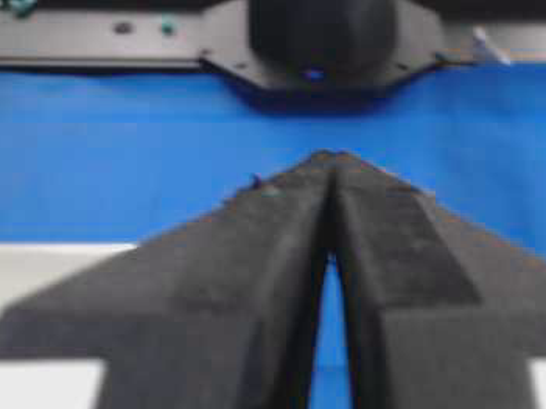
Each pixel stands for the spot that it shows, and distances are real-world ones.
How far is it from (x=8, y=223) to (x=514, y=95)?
714mm

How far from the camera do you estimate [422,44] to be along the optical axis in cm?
82.6

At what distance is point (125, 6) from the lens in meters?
0.916

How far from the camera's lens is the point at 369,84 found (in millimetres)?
769

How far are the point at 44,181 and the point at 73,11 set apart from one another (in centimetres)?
26.7

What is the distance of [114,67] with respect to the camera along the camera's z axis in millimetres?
821

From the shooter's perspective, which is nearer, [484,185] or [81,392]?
[81,392]

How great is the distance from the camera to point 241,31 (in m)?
0.837

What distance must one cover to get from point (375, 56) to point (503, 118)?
114 millimetres

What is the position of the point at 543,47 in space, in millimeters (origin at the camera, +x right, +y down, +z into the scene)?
(241, -139, 864)

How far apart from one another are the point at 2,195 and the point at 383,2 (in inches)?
12.68

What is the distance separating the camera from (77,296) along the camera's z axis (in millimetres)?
72

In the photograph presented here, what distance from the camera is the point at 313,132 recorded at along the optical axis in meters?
0.748

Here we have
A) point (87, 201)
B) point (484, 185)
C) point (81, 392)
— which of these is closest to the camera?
point (81, 392)

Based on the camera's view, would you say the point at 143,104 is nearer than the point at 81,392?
No

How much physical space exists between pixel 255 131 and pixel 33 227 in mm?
629

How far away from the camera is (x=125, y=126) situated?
2.481 ft

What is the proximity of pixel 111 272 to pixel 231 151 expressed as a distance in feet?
2.140

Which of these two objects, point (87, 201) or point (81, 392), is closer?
point (81, 392)

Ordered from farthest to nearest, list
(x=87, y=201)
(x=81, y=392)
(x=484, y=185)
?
1. (x=484, y=185)
2. (x=87, y=201)
3. (x=81, y=392)

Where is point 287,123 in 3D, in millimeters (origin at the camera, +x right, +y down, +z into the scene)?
(11, -62, 759)

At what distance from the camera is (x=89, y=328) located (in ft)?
0.218

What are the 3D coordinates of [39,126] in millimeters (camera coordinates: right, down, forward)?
(-177, -59, 757)
